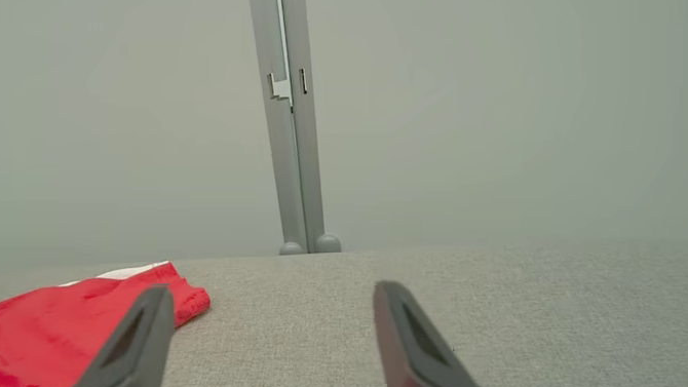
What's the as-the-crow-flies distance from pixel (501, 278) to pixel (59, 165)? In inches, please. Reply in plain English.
26.2 in or so.
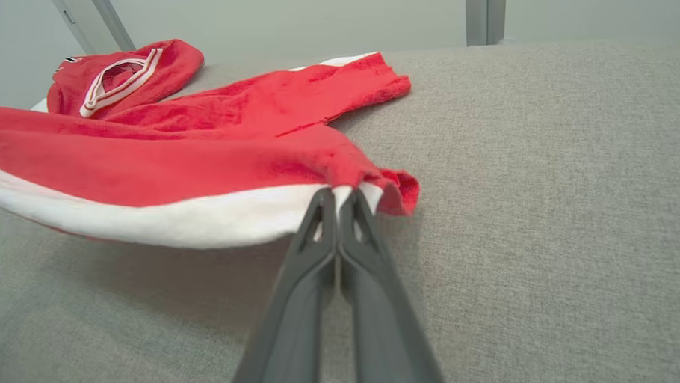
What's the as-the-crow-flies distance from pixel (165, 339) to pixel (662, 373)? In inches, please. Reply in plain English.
9.4 in or so.
